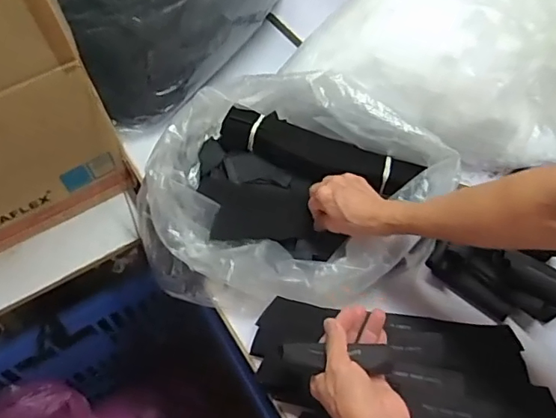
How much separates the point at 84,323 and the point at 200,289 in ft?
1.524

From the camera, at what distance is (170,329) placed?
1.237m

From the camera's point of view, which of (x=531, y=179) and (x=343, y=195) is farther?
(x=343, y=195)

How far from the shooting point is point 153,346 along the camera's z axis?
123.1 centimetres

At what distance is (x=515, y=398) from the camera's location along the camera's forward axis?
0.560 meters

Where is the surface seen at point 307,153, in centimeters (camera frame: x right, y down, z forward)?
(4.1, -7.9, 73.1)

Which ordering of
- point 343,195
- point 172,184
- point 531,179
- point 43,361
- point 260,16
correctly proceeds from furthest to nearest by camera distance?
1. point 43,361
2. point 260,16
3. point 172,184
4. point 343,195
5. point 531,179

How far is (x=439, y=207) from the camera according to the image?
20.62 inches

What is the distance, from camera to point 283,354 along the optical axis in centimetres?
46.8

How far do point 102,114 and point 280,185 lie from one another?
29.2 cm

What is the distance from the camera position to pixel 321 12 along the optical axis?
1.008 metres

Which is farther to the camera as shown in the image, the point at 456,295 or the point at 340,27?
the point at 340,27

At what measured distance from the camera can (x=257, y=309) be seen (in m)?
0.662

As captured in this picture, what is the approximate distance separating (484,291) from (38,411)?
0.869 metres

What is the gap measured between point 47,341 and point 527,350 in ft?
2.757

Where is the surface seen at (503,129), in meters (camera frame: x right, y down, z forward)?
(0.299, -0.105, 0.687)

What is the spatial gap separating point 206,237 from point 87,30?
36.6cm

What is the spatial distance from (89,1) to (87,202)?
0.321m

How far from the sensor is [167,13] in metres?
0.767

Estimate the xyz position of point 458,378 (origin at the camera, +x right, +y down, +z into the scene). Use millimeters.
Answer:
(200, 188, 578)

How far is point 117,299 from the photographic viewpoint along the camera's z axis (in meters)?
1.035

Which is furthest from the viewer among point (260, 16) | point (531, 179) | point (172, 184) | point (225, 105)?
point (260, 16)

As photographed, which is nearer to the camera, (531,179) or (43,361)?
(531,179)
